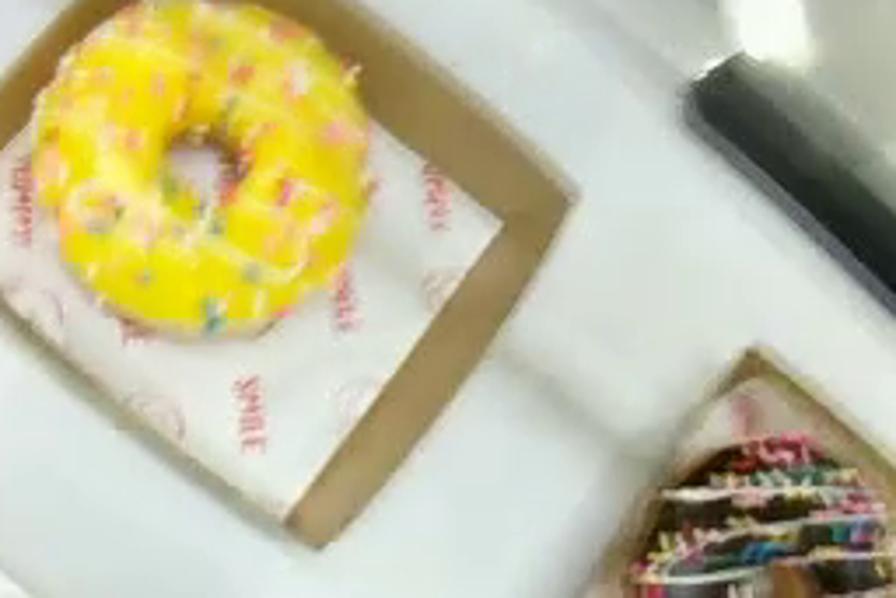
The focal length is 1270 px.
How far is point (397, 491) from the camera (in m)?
0.357
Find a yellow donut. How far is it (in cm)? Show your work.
Pixel: (169, 71)
Edges: (203, 1), (203, 333)
Size in pixels = 333 - 1 = 332 px
True size ≈ 9.2 cm
Distance = focal length · true size / size in pixels = 1270 · 9.2 / 332 = 35.2 cm
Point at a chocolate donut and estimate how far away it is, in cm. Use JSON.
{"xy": [761, 578], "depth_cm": 33.4}
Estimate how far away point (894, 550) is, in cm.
34.6
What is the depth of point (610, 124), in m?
0.397
